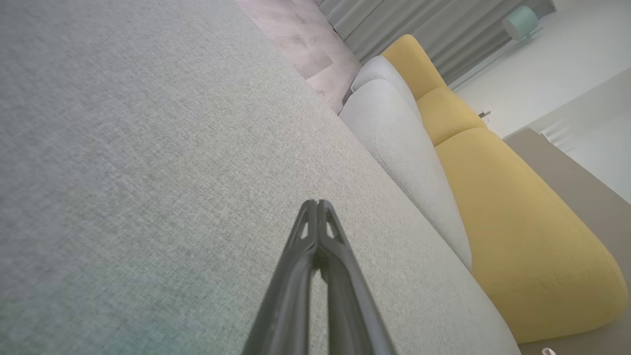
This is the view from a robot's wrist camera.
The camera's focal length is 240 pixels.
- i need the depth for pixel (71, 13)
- That's 5.3 inches.
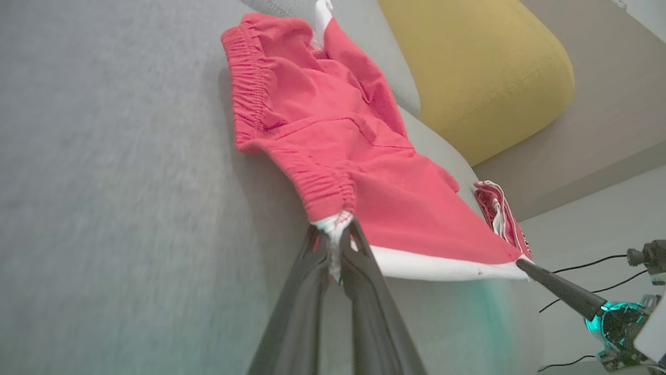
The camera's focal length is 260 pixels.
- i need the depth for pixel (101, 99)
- That's 4.5 inches.
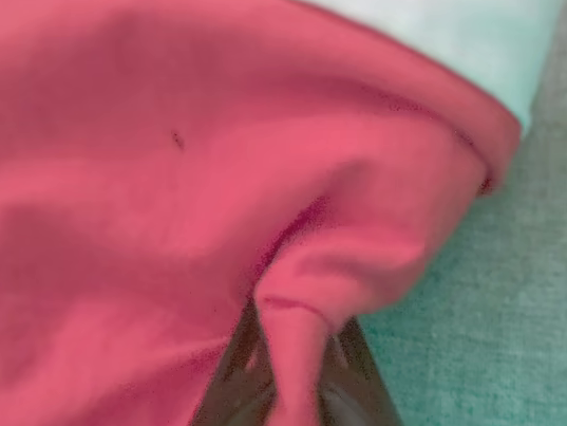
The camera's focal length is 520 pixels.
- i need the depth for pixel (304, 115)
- That's 3.5 inches.
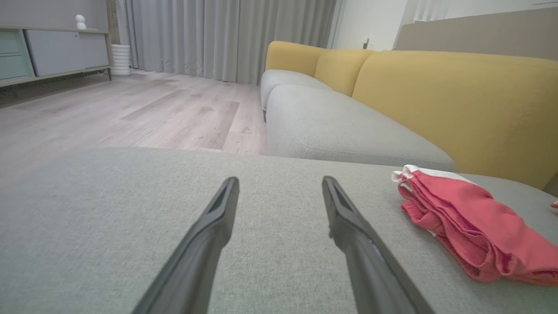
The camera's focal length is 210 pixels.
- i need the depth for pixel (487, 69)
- That's 25.7 inches.
